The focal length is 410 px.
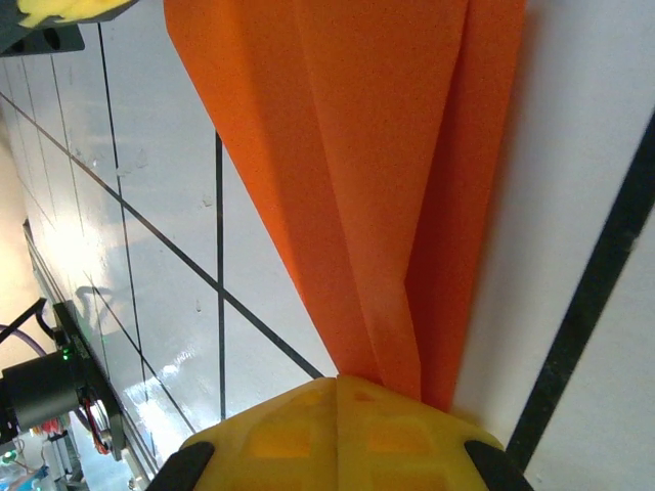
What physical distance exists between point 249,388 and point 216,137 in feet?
0.28

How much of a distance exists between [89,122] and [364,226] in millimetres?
201

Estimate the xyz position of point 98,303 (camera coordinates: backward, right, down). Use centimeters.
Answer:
(-30.7, -17.5, 4.1)

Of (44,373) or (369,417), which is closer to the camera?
(369,417)

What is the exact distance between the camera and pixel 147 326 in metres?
0.22

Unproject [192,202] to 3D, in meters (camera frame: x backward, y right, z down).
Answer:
(-0.140, -0.047, -0.017)

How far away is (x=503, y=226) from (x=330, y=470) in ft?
0.14

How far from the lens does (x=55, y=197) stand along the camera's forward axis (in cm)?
33.9

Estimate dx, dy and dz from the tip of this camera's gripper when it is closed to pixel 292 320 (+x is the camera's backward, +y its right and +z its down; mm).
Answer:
(-18, -12, -15)

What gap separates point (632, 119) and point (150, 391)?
0.27 metres

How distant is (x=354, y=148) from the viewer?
0.07 meters

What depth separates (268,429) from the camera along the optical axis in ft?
0.23

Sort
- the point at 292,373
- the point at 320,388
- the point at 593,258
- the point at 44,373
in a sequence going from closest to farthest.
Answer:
1. the point at 593,258
2. the point at 320,388
3. the point at 292,373
4. the point at 44,373

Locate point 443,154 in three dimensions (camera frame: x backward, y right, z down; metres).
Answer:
(-0.065, 0.019, -0.015)

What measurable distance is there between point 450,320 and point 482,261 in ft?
0.04

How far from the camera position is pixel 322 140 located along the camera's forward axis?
3.15 inches

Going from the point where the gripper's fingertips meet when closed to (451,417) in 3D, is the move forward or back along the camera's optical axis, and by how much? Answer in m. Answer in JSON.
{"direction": "back", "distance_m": 0.024}

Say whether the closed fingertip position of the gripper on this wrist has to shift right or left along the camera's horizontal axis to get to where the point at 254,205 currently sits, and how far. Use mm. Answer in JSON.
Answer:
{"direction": "left", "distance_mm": 22}

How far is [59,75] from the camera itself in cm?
23.5

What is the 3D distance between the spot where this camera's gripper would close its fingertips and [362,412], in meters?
0.02

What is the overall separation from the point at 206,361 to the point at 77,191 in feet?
0.60

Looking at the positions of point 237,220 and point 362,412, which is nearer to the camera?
point 362,412

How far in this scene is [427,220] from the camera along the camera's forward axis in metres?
0.07

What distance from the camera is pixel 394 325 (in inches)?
3.11

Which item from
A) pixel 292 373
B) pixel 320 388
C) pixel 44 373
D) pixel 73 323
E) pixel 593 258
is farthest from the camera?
pixel 73 323

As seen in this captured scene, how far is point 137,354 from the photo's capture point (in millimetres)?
254
